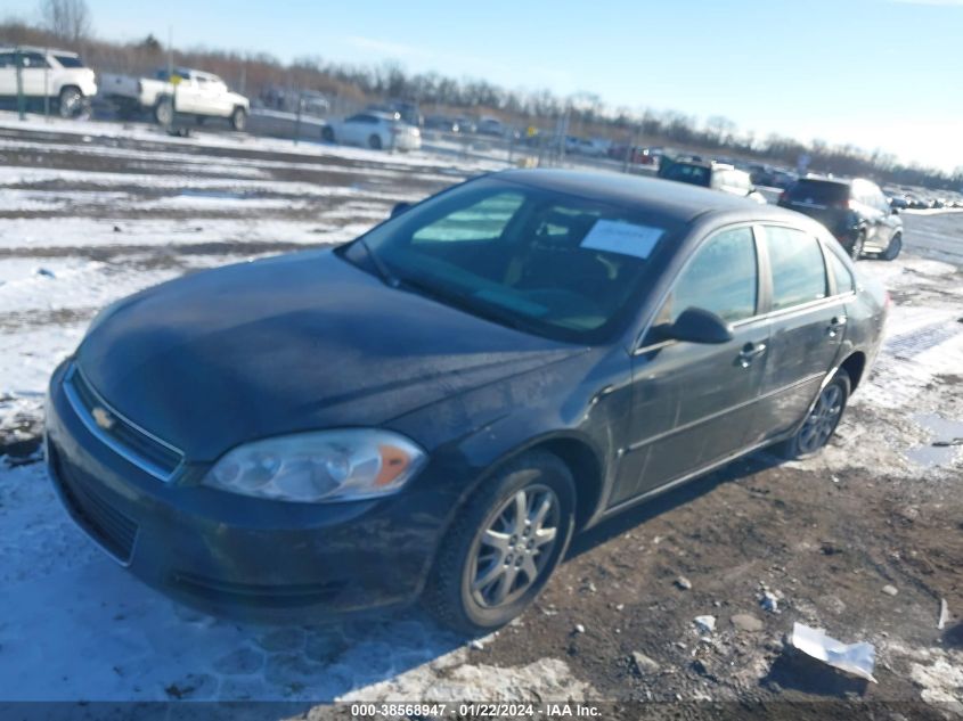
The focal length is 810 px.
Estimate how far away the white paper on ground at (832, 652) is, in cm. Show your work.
Edge pixels: (791, 633), (874, 664)
True size ≈ 36.5 cm
Apparent size = √((874 - 791)² + (664 - 633)²) = 89 px
Distance from the camera = focal length · true size / apparent size = 810 · 36.5 / 89 = 332.2 cm
